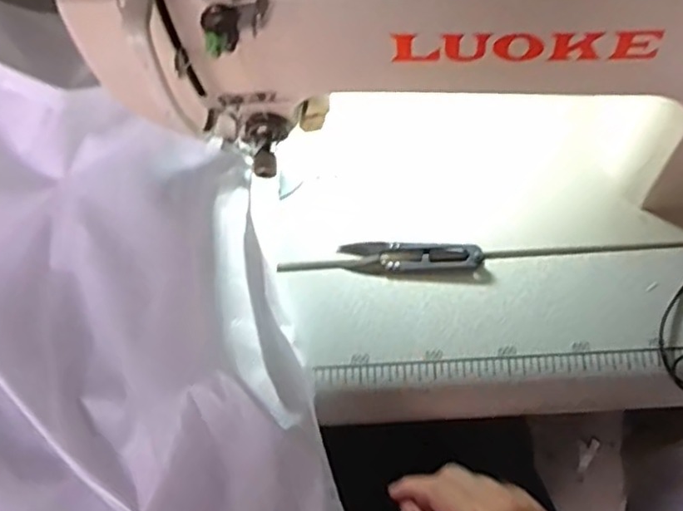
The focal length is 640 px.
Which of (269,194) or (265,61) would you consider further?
(269,194)

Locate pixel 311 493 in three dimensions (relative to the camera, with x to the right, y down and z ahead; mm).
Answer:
(-19, 157, 424)

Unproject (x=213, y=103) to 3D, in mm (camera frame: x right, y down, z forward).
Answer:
(-68, -82, 352)

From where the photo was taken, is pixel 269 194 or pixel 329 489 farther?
pixel 269 194

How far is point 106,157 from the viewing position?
51.1 centimetres

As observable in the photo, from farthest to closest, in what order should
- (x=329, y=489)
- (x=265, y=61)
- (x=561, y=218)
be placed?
1. (x=561, y=218)
2. (x=329, y=489)
3. (x=265, y=61)

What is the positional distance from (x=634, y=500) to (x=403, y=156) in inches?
19.20

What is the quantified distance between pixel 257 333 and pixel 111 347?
107mm

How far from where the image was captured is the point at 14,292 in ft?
1.57

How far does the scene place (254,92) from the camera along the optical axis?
0.35 m

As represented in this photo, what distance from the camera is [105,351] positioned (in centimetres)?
46.8

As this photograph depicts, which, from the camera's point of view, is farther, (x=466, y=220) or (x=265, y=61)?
(x=466, y=220)

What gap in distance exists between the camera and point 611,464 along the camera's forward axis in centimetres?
109.1

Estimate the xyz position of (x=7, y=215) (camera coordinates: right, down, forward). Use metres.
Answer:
(-0.231, -0.028, 0.475)

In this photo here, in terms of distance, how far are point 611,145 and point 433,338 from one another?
20.0 cm

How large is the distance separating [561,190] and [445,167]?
92 mm

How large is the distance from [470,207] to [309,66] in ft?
0.69

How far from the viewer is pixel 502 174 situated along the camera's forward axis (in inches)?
19.35

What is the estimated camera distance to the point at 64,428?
0.46 metres

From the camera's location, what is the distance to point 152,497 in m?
0.45

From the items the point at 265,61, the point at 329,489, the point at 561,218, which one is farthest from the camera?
the point at 561,218

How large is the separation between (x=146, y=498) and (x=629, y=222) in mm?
394

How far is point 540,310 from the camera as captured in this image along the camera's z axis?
1.435ft
